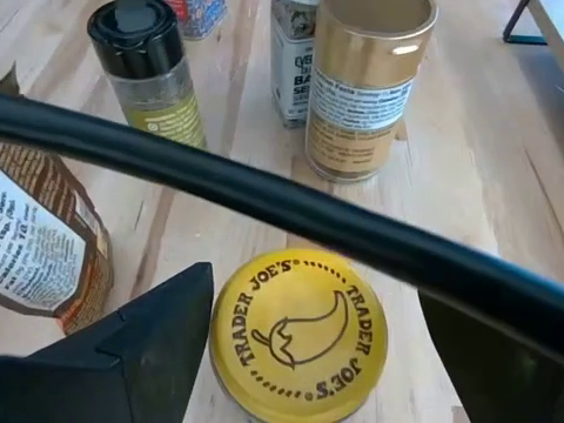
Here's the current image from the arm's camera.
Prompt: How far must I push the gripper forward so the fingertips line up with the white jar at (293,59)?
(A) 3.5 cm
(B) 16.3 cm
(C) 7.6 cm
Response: B

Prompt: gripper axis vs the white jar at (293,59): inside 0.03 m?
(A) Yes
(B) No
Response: B

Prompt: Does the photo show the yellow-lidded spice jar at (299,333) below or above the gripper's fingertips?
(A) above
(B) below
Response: B

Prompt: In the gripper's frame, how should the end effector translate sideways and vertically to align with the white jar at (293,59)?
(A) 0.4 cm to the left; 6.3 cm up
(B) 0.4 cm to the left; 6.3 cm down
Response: A

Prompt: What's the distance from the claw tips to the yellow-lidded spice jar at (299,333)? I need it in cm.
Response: 1.9 cm.

